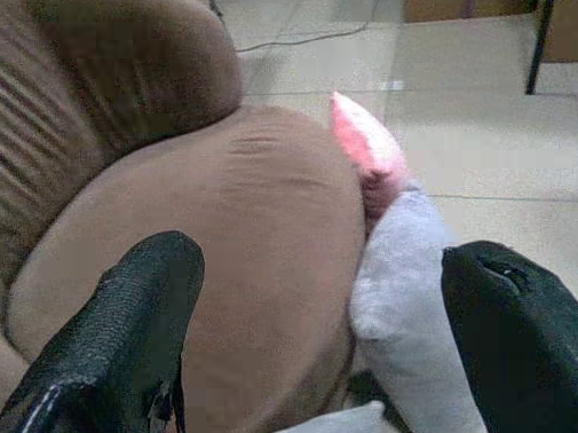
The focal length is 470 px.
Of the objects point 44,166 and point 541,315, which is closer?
point 541,315

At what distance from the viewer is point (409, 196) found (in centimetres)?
68.5

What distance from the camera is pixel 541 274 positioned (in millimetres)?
77

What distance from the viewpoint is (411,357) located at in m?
0.580

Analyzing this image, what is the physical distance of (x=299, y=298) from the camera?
1.875ft

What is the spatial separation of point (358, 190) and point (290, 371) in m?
0.334

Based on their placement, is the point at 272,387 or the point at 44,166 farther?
the point at 44,166

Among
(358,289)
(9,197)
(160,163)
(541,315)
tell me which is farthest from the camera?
(160,163)

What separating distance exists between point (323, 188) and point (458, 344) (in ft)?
2.033

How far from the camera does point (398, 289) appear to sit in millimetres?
572

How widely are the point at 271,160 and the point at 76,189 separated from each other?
363mm

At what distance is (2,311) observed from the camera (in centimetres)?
66.4

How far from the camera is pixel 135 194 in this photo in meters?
0.780

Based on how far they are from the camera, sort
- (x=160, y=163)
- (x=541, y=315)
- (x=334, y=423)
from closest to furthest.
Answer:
(x=541, y=315)
(x=334, y=423)
(x=160, y=163)

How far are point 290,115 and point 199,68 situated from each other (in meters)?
0.190

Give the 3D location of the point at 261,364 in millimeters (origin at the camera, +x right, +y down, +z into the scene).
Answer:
(-31, 166, 521)

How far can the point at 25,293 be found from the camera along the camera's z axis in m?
0.682

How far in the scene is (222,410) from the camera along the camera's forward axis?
49.6 centimetres

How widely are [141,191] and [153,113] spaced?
0.645 feet

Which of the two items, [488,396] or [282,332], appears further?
[282,332]

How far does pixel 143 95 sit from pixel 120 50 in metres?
0.085

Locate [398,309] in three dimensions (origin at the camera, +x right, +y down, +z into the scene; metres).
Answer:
(0.131, 0.112, 0.560)

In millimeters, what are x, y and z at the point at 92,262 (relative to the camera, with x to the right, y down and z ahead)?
(-286, 68, 678)
